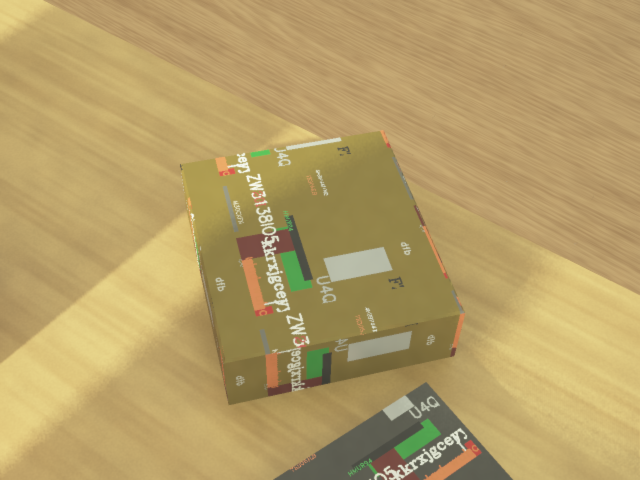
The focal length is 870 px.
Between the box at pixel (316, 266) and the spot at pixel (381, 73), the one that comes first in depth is the box at pixel (316, 266).
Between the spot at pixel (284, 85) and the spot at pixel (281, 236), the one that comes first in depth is the spot at pixel (281, 236).
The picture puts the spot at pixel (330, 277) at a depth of 28.7 cm.
